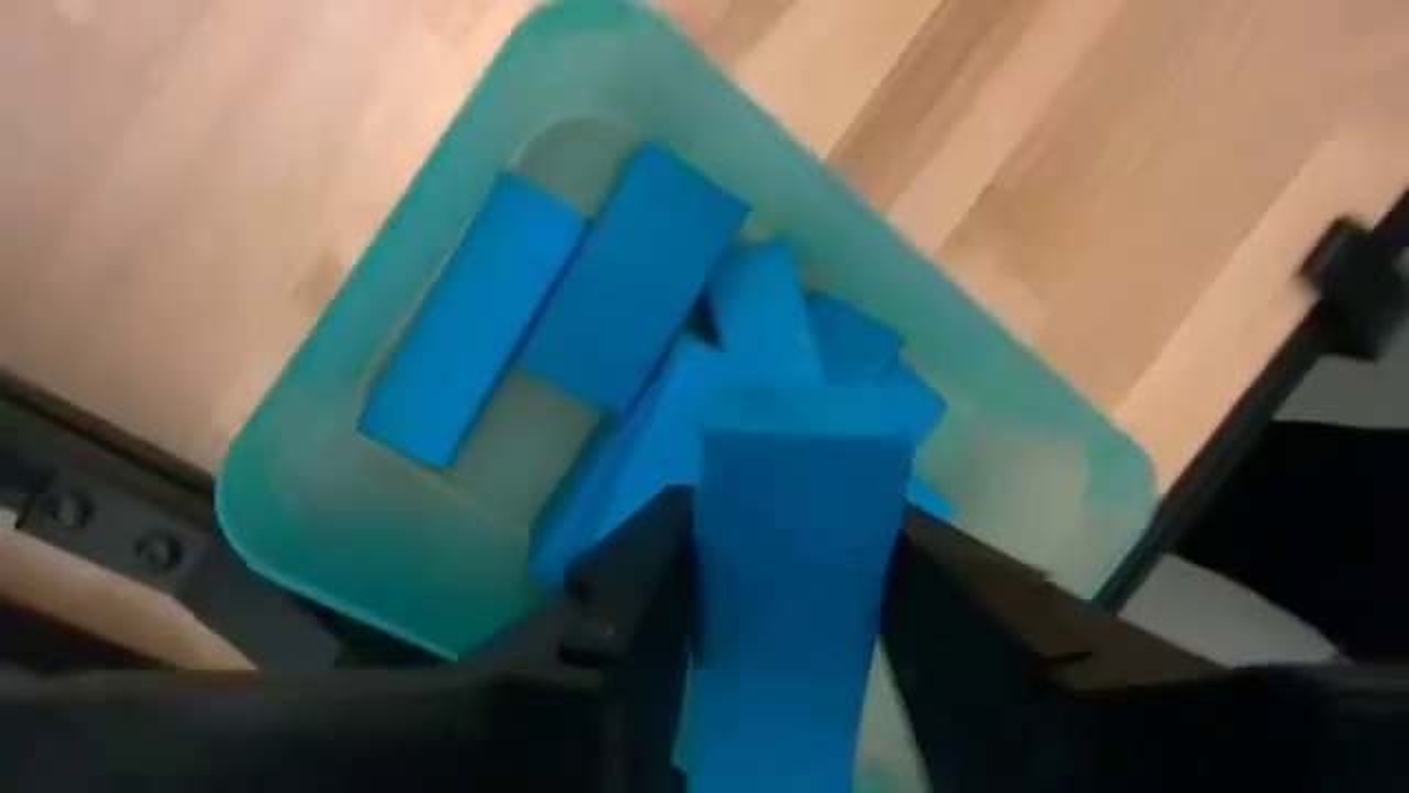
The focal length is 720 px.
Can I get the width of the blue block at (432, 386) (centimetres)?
2.4 cm

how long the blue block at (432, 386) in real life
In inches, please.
2.9 in

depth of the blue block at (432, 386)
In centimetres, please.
17.7 cm

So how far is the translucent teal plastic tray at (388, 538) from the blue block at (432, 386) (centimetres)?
3.8 cm

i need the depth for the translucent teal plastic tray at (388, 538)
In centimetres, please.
17.1 cm

